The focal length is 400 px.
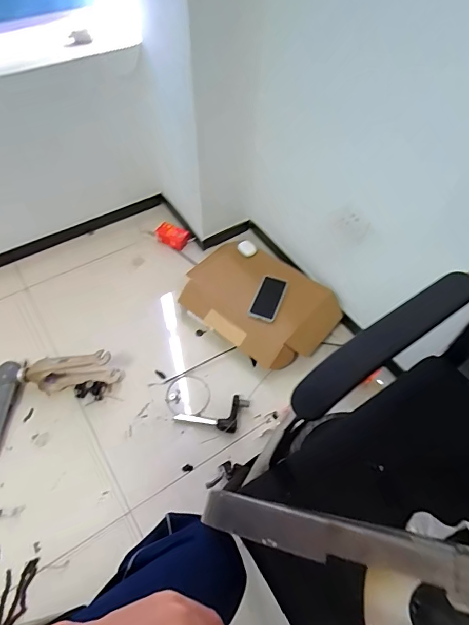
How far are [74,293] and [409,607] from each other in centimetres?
125.7

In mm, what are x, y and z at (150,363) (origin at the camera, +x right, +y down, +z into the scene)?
(-317, 193, 1509)

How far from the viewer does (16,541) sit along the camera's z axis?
2.910 feet

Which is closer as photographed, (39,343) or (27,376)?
(27,376)

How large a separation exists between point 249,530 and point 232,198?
48.90 inches

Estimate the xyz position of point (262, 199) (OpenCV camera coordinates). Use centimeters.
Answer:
(10.2, -40.9, 145.1)

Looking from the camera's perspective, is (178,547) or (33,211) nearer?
(178,547)

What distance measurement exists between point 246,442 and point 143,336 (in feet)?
2.073

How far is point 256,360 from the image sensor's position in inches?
44.57

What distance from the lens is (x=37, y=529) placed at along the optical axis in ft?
2.958

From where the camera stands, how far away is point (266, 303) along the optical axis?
1163 mm

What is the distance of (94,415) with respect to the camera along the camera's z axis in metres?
1.060

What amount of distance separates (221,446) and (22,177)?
0.914m

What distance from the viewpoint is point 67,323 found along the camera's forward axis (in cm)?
138.0

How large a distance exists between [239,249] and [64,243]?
2.042ft

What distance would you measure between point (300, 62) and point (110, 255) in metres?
0.844

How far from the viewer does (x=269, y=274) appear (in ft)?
4.010

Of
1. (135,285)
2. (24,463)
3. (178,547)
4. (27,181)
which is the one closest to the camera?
(178,547)

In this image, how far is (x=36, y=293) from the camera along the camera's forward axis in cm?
133.0

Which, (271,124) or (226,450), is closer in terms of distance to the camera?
(226,450)

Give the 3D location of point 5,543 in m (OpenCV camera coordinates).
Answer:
(-0.507, 0.512, 0.884)

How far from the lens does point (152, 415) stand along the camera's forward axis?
1065 mm

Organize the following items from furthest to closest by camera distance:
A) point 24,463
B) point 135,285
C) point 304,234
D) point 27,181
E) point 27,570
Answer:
point 304,234
point 135,285
point 27,181
point 24,463
point 27,570
